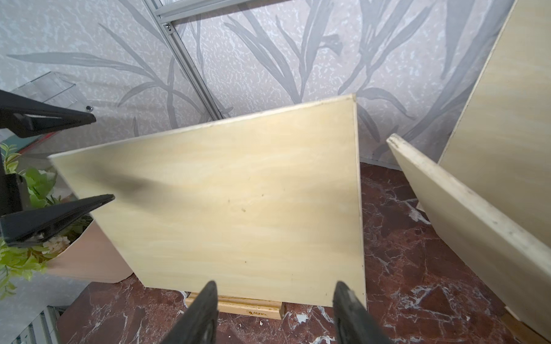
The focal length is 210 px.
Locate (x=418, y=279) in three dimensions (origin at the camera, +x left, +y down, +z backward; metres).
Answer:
(-0.249, 0.174, -0.361)

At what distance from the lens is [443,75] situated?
1.168ft

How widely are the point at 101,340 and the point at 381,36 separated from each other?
818mm

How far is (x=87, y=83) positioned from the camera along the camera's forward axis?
0.520 m

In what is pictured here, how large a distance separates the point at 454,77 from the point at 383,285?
0.355m

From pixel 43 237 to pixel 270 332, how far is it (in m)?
0.352

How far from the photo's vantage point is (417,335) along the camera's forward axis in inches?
12.54

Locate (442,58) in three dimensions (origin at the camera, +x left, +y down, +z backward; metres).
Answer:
(-0.273, -0.174, -0.340)

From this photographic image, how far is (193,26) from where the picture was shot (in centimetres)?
57.6

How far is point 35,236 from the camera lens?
19.3 cm

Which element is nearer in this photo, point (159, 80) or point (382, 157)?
point (382, 157)

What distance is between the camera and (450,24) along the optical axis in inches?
12.09

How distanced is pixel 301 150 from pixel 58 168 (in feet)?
0.996

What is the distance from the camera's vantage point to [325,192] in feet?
0.679

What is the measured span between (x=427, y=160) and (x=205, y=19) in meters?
0.617

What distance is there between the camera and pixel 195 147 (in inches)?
8.30

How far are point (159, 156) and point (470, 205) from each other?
0.856 ft

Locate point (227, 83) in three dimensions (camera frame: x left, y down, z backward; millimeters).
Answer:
(156, -270, -672)

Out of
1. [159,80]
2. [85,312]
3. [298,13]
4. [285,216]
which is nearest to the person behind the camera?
[285,216]

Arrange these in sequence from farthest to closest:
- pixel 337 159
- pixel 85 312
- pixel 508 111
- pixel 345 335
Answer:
pixel 85 312
pixel 508 111
pixel 337 159
pixel 345 335

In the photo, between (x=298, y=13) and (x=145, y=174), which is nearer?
(x=145, y=174)

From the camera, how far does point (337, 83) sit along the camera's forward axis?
470 millimetres

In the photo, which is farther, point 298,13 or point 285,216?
point 298,13
